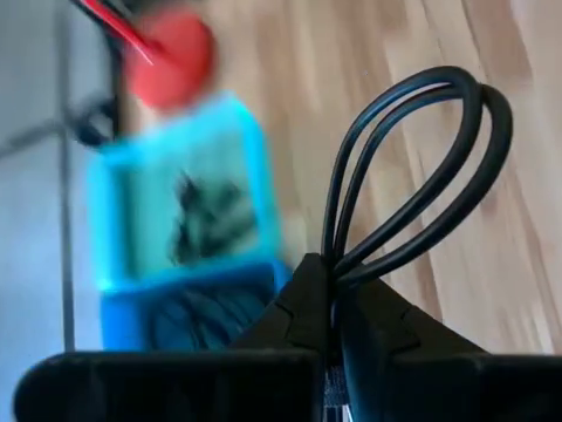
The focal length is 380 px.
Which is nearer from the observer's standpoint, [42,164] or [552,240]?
[552,240]

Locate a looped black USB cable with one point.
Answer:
(410, 176)

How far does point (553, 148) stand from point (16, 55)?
2968 millimetres

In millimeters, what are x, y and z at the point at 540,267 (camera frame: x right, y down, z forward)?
(241, 53, 340)

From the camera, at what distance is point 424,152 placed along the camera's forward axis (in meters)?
0.400

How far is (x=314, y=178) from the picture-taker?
45.2 centimetres

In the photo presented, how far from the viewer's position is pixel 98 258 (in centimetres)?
51.4

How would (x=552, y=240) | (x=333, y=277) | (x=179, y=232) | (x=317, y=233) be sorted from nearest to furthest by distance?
(x=333, y=277) → (x=552, y=240) → (x=317, y=233) → (x=179, y=232)

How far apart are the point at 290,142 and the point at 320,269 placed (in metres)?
0.391

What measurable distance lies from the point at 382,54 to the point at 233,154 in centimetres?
22.1

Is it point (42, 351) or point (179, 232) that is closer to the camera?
point (179, 232)

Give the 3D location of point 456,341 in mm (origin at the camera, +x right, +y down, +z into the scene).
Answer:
(29, 21, 61)

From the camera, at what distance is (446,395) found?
41 mm

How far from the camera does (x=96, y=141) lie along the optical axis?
0.599 m

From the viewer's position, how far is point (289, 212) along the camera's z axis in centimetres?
46.1

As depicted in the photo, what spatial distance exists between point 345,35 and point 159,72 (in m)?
0.269

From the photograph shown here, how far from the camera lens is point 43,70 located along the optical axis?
2.286m

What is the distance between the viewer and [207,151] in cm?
52.5
